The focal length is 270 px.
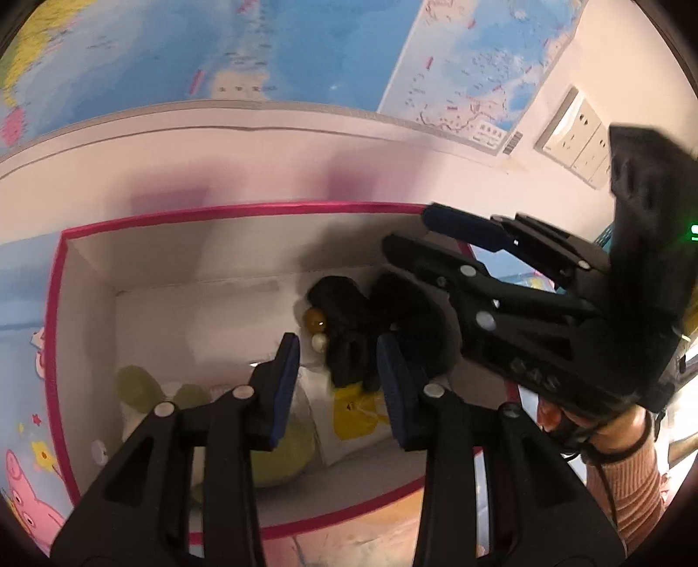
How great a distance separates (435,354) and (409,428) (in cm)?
13.5

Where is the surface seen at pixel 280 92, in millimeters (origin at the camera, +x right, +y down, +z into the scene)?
(-34, -105, 126)

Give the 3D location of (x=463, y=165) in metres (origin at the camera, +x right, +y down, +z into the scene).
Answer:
(0.111, -0.100, 0.208)

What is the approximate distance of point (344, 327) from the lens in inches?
7.69

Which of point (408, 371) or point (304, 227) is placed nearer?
point (408, 371)

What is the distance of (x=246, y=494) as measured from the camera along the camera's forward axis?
0.042 metres

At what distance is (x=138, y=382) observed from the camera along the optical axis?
0.344 feet

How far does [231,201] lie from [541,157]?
0.308 metres

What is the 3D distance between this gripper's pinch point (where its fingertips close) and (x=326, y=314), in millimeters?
74

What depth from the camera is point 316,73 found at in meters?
0.119

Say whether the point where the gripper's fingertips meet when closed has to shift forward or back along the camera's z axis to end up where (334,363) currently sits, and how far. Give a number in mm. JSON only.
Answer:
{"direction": "forward", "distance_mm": 58}

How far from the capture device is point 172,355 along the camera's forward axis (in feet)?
0.565

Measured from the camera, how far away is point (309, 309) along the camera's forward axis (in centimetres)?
21.0

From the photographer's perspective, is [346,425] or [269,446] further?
[346,425]

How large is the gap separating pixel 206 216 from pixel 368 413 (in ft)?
0.591

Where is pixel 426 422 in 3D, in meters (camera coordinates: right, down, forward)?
(0.026, 0.043, 0.068)

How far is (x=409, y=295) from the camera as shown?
0.208 meters

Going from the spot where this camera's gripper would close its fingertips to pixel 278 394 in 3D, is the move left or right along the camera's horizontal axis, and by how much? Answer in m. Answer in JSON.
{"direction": "left", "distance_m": 0.020}

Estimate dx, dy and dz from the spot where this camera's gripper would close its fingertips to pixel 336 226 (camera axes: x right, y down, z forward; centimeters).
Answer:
(-0.2, -6.9, 5.1)

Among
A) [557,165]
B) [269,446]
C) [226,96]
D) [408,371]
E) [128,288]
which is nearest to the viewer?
[269,446]

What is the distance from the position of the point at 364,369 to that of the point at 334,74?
7.64 inches

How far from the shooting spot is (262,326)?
0.672 feet

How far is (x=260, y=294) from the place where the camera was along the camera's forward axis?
8.49 inches

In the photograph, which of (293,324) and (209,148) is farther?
(293,324)

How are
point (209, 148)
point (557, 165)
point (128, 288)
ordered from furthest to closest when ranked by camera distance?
1. point (557, 165)
2. point (128, 288)
3. point (209, 148)

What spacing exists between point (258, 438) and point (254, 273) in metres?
0.161

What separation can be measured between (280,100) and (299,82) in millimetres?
16
